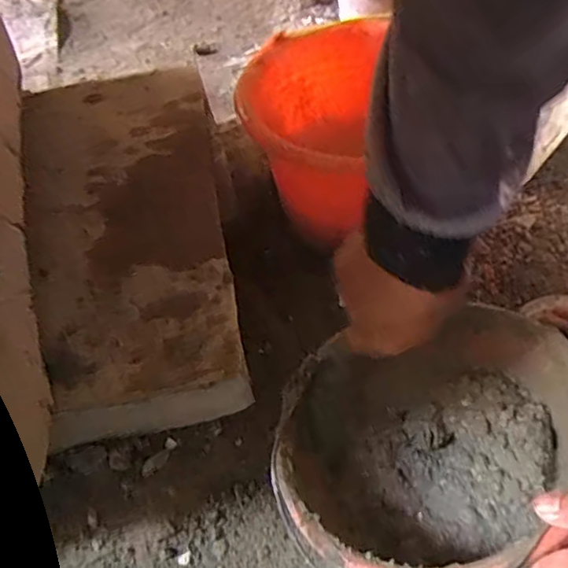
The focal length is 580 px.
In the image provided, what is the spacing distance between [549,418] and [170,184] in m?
0.43

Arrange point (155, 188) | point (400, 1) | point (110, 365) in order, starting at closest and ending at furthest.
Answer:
point (400, 1) < point (110, 365) < point (155, 188)

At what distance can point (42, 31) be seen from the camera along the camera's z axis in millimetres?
1114

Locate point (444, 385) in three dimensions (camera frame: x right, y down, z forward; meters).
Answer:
(0.143, 0.091, 0.514)

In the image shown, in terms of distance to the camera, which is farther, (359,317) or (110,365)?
(110,365)

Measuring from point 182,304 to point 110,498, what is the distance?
199mm

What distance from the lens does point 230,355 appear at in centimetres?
49.5

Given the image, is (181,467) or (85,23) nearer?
(181,467)

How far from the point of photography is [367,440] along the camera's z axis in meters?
0.51

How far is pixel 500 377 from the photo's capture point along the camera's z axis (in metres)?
0.51

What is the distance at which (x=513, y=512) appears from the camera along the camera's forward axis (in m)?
0.44

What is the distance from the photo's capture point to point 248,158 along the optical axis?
2.595 ft

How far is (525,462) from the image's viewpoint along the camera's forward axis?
449mm

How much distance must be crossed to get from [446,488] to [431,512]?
22mm

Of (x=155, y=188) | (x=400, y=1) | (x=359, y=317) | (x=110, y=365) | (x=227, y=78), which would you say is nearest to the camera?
(x=400, y=1)

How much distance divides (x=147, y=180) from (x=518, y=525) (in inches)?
18.74

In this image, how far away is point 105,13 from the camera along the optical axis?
1188 mm

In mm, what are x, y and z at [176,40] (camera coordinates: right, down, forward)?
(-208, -472, 1115)

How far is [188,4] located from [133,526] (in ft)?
3.45

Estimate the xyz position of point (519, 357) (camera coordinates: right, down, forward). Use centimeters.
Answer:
(20.6, 6.4, 50.3)

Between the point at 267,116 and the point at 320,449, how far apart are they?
1.407ft

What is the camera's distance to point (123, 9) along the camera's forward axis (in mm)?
1196

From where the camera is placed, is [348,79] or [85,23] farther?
[85,23]
